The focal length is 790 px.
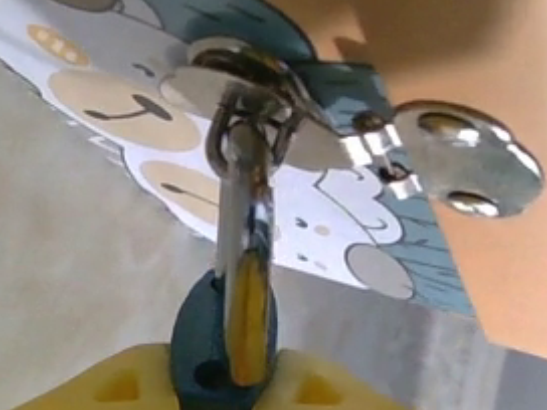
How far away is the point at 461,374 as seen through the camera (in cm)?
46.5

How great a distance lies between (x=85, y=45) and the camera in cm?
8.7

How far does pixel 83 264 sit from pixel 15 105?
0.033 meters

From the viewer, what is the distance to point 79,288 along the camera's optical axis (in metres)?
0.130

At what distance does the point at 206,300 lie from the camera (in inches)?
3.61

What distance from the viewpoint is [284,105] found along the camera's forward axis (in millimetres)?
85

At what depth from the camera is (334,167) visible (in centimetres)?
9.7

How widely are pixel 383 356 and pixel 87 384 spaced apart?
0.234 metres

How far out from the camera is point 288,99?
0.277 feet

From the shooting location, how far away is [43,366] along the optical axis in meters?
0.127

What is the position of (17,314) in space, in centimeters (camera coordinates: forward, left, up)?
(11.8, 3.8, -1.6)

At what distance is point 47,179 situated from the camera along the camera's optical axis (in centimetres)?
11.7

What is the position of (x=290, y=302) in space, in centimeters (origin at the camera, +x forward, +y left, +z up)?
(21.4, -0.4, -2.5)

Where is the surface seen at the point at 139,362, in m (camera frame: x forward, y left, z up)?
(0.089, 0.015, -0.017)
